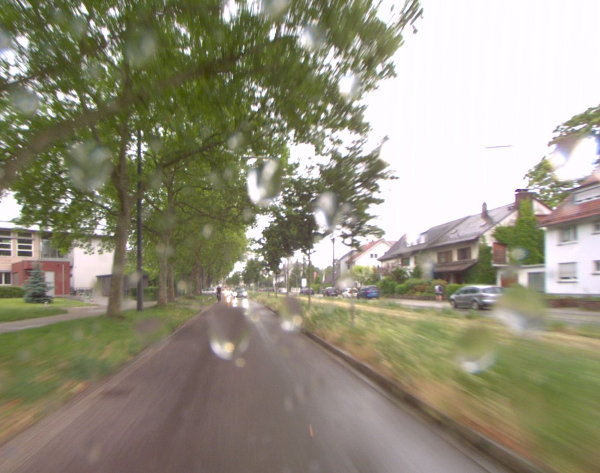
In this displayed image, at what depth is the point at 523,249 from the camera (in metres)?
44.7

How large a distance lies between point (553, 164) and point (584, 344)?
49.3 meters

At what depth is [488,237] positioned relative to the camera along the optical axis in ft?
148

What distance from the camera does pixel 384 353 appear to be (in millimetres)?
7110

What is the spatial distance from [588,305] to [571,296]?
124 inches

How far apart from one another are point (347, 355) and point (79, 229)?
81.2 feet

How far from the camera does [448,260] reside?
168 feet

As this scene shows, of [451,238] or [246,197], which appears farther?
[451,238]

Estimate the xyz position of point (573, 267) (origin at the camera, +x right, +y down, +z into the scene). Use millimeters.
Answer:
(19814, 2597, 33833)

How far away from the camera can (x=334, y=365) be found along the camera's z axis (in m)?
8.30

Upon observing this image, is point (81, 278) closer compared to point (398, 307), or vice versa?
point (398, 307)

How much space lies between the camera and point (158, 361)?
874cm

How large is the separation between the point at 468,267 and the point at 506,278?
14.0ft

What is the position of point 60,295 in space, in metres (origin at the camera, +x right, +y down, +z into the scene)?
(-25.79, 6.20, 40.13)

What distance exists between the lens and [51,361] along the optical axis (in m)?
7.41

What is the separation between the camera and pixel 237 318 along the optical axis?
829 inches

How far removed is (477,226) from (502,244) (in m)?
4.25

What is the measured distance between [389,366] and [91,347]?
289 inches

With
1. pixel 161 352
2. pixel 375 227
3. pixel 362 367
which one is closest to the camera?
pixel 362 367

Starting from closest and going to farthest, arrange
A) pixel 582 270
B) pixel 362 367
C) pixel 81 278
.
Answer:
pixel 362 367 < pixel 582 270 < pixel 81 278

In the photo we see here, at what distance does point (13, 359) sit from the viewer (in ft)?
23.8

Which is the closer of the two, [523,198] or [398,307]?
[398,307]

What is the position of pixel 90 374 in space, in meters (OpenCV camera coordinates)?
(-3.55, 2.30, 6.19)
